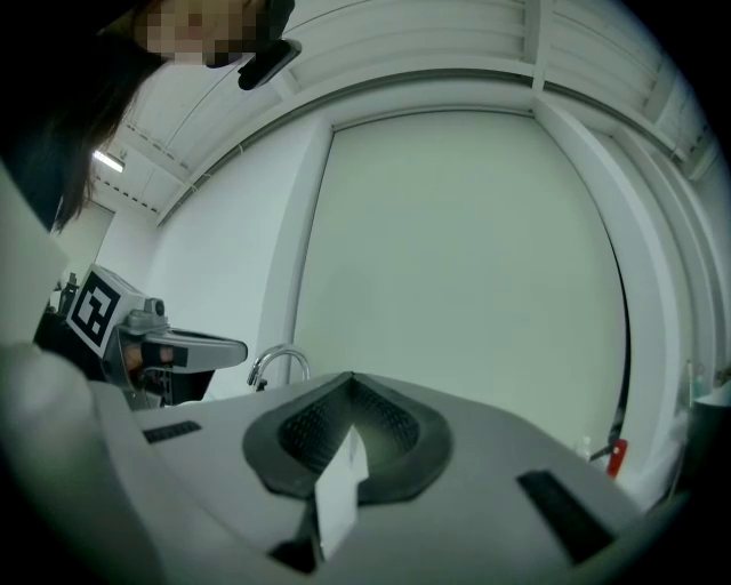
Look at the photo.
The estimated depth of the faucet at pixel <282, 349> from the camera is 309mm.
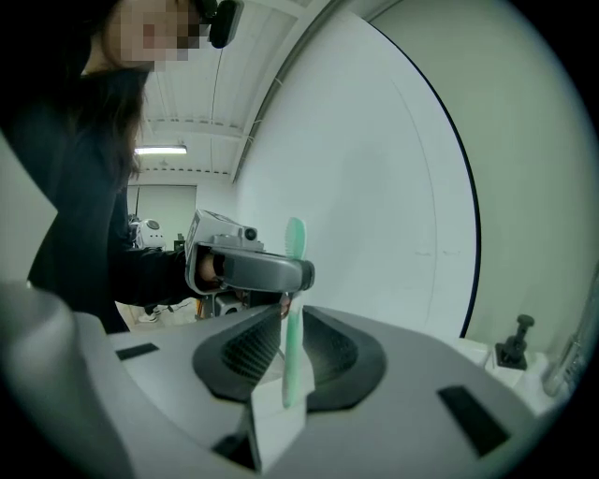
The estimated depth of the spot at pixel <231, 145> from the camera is 2282mm.
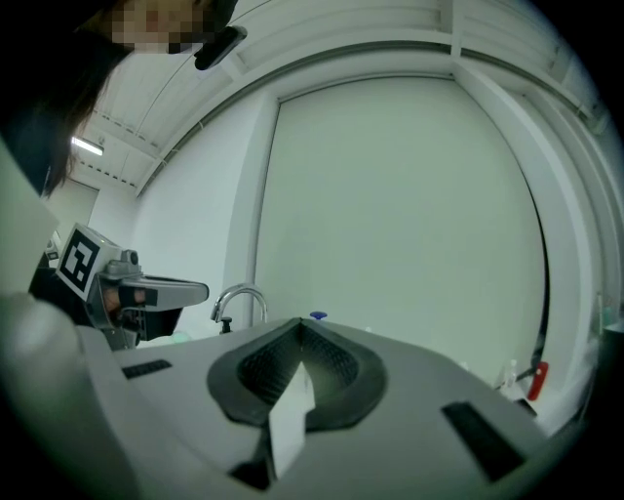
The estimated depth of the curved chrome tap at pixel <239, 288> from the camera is 298mm.
